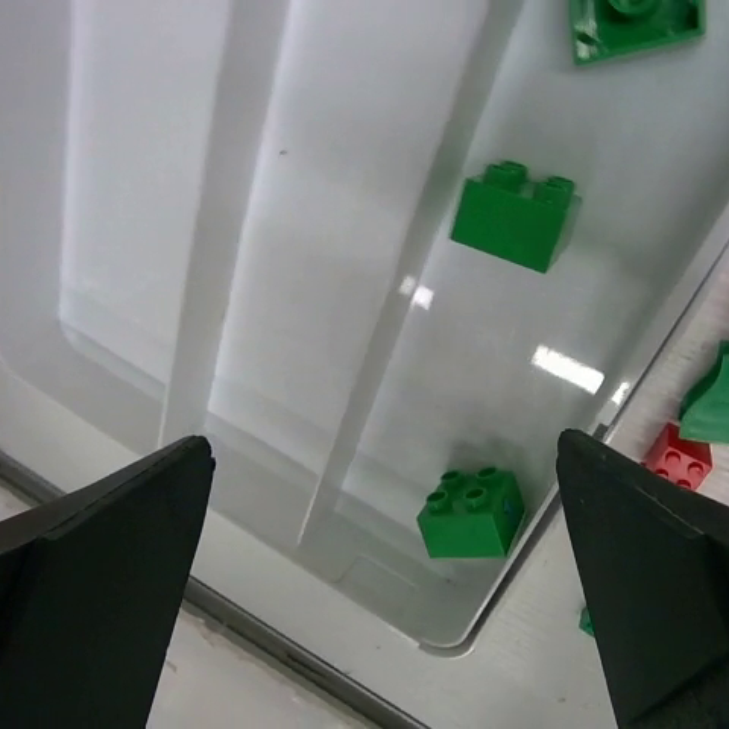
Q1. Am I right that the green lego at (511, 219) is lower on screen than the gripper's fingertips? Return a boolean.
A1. False

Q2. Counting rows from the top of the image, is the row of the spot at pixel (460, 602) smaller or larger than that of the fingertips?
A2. Larger

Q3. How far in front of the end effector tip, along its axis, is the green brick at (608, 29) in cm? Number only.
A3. 8.8

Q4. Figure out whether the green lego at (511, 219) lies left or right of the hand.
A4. right

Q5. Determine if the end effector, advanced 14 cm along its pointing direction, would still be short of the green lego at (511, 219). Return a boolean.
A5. False

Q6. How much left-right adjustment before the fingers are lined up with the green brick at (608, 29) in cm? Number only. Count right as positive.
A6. 6.0

